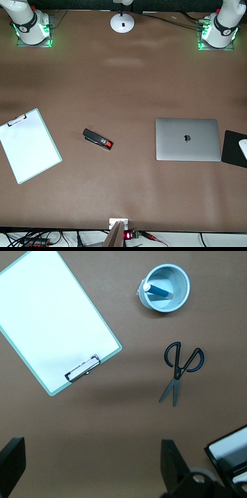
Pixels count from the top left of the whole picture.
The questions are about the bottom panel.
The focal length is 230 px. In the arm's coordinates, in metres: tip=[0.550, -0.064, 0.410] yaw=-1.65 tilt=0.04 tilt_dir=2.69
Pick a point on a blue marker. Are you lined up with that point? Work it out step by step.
Blue marker: pixel (159, 290)
Where the gripper would land: (106, 359)
Offset right in the picture ≈ 0.110 m
Offset up in the picture ≈ 0.151 m
Picture right, in the arm's axes = (cos(yaw), sin(yaw)) = (cos(-1.65), sin(-1.65)) = (-0.079, -0.997)
Picture up, in the arm's axes = (-sin(yaw), cos(yaw)) = (0.997, -0.079)
Move = offset right × picture right + offset up × picture up = 0.110 × (-0.079, -0.997) + 0.151 × (0.997, -0.079) = (0.142, -0.122) m
New position = tip + move = (0.550, -0.064) + (0.142, -0.122) = (0.692, -0.186) m
Distance to move = √(0.142² + (-0.122)²) = 0.187 m
Lined up (within 0.02 m)? 0.187 ≥ 0.02, so no
